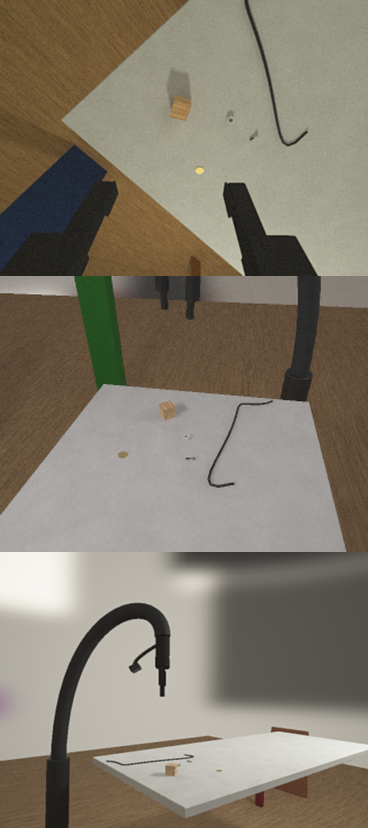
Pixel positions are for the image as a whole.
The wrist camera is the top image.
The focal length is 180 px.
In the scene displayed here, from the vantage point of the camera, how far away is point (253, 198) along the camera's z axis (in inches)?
21.35

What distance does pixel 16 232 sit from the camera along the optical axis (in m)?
0.97

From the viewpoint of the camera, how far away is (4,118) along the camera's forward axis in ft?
4.79

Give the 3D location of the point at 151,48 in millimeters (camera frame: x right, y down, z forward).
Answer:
(-63, -173, 342)

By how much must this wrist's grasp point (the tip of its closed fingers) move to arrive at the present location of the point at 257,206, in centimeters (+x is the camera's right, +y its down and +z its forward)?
(24.3, 18.1, 43.0)

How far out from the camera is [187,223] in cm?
61.2

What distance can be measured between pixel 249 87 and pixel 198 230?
51.5 centimetres

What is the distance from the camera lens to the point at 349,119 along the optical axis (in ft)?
1.32

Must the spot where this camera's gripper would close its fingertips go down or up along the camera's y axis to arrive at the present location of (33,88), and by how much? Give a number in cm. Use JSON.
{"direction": "up", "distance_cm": 41.1}

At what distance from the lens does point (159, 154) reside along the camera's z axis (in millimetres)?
469

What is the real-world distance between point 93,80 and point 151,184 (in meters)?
1.10

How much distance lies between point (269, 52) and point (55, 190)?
4.913ft

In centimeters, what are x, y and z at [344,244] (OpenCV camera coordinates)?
(58.8, 38.8, 64.7)

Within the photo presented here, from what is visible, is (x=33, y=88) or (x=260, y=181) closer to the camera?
(x=260, y=181)

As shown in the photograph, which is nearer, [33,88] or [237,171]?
[237,171]

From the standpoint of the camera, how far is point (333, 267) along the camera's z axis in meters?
0.73

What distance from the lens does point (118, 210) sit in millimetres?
2009

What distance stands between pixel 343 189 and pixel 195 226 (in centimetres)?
46.5

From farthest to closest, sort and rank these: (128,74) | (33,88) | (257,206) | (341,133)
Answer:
(33,88) → (257,206) → (341,133) → (128,74)

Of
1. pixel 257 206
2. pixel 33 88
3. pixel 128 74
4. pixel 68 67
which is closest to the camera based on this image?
pixel 128 74

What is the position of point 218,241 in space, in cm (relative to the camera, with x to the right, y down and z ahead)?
(13.0, 38.6, 66.1)

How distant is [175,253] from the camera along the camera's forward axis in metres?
2.43

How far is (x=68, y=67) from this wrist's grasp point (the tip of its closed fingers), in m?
1.48

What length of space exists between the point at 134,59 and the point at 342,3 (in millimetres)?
379

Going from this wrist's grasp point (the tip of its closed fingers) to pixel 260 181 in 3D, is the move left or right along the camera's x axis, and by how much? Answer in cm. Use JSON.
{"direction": "right", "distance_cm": 22.9}

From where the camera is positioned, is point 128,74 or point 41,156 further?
point 41,156

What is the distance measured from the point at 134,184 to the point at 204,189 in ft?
4.69
